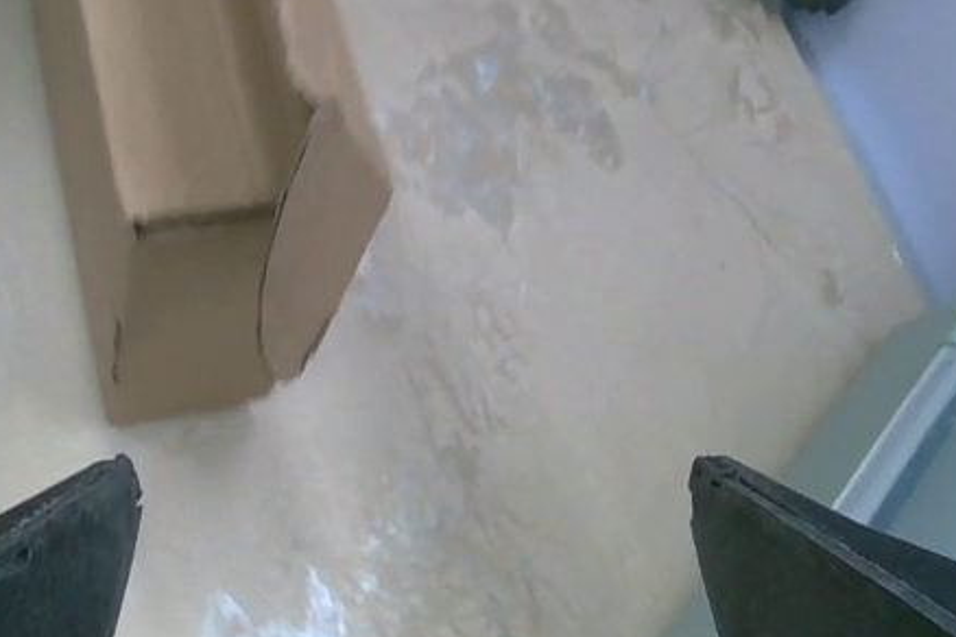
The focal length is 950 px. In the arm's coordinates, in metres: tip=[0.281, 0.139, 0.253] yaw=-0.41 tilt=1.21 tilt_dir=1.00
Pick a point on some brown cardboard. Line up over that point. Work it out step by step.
Brown cardboard: pixel (228, 182)
Where the gripper would land: (168, 569)
Offset right in the picture ≈ -0.022 m (as if seen from straight overhead; perspective puts the point's pixel right of the landing spot)
Offset up in the picture ≈ 0.072 m
Picture right, in the arm's axes = (cos(yaw), sin(yaw)) = (cos(-0.41), sin(-0.41)) = (0.917, -0.399)
Picture up, in the arm's axes = (-sin(yaw), cos(yaw)) = (0.399, 0.917)
Move = offset right × picture right + offset up × picture up = -0.022 × (0.917, -0.399) + 0.072 × (0.399, 0.917) = (0.009, 0.075) m
New position = tip + move = (0.281, 0.139) + (0.009, 0.075) = (0.290, 0.214) m
Distance to move = √(0.009² + 0.075²) = 0.076 m
Already lined up (within 0.02 m)? 0.076 ≥ 0.02, so no
